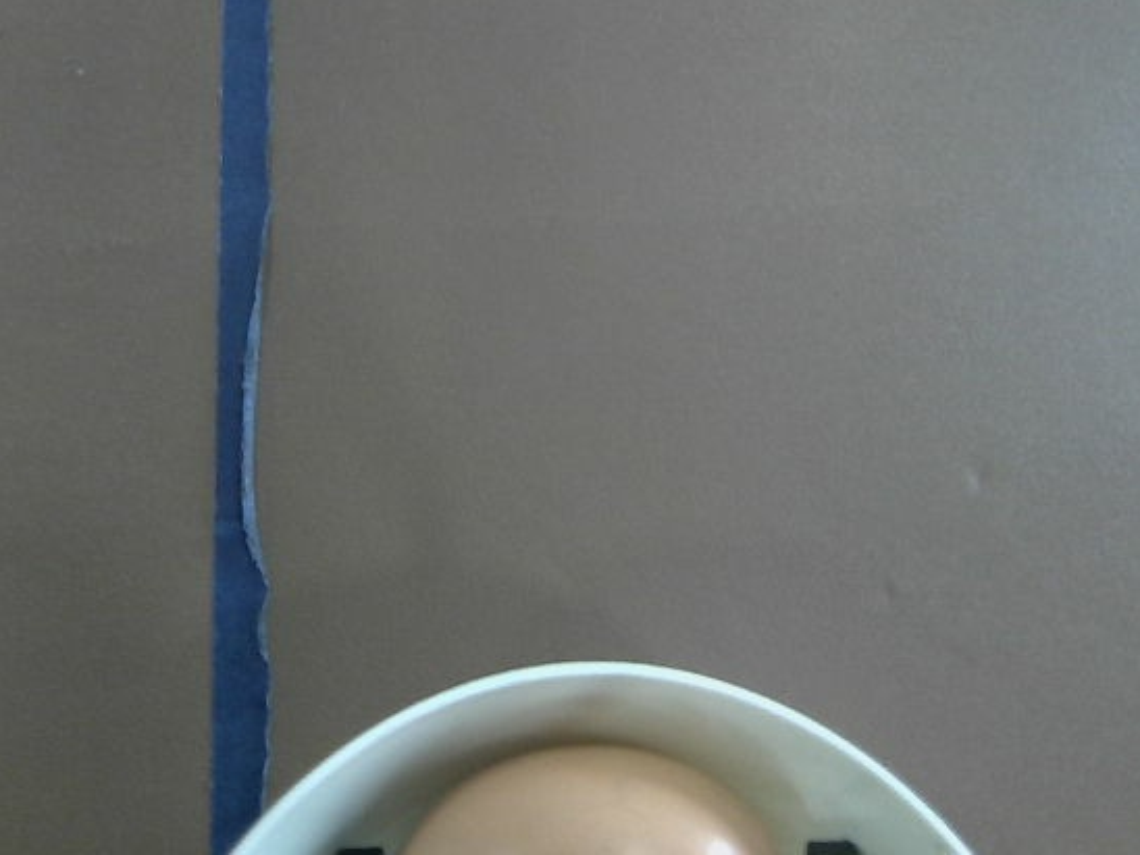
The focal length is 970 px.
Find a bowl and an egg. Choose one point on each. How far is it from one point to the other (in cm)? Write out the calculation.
Bowl: pixel (812, 787), depth ≈ 16.5 cm
Egg: pixel (581, 797), depth ≈ 14.6 cm
Difference across the image ≈ 4.1 cm
Depth difference = 16.5 - 14.6 = 1.9 cm
Straight-line distance = sqrt(difference across the image^2 + depth difference^2) = sqrt(4.1^2 + 1.9^2) = 4.5 cm
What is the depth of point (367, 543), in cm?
18.1
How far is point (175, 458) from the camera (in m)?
0.182
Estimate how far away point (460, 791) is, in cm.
15.4
